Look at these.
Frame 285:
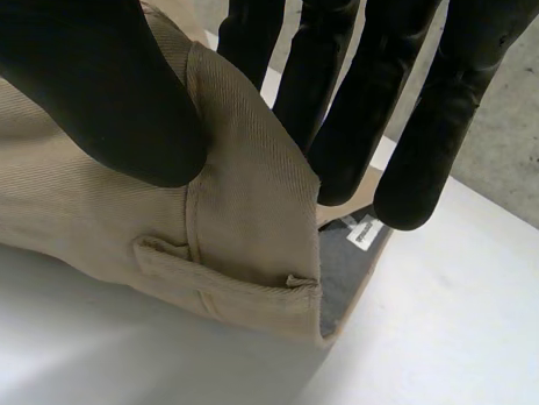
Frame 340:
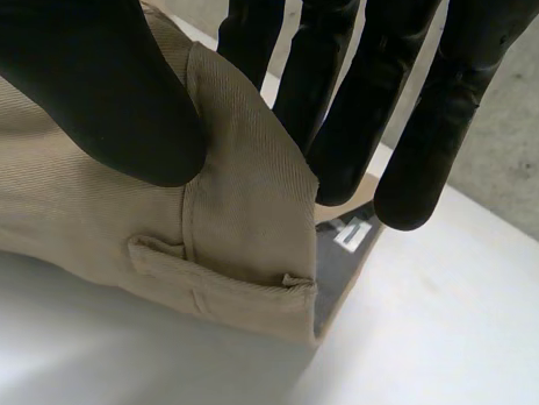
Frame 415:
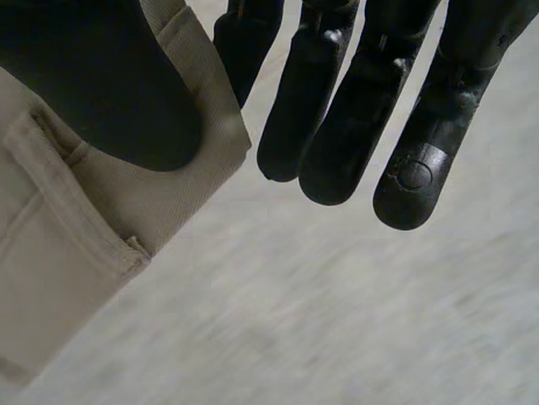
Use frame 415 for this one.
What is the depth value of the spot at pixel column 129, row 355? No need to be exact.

~22 in

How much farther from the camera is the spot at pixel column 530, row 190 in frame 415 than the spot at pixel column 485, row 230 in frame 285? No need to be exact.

11 in

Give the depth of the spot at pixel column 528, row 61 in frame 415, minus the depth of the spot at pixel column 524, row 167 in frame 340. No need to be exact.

12 in

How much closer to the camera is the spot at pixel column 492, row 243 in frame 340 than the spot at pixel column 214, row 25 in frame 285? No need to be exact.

12 in

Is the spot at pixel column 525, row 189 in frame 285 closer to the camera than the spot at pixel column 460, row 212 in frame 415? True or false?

true

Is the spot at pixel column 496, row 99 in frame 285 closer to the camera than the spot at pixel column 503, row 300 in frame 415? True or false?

true

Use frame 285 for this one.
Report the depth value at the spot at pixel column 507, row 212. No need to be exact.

~25 in

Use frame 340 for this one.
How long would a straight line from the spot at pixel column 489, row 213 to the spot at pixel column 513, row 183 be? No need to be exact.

~2 in

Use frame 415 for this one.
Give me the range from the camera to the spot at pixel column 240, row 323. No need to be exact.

~24 in

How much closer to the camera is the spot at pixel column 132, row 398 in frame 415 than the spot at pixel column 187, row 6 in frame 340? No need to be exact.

12 in

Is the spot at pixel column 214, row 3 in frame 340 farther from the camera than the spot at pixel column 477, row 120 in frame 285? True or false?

true

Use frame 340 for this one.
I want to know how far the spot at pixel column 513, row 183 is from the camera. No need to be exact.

~25 in

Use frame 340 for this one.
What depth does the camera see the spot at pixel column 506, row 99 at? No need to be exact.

~24 in

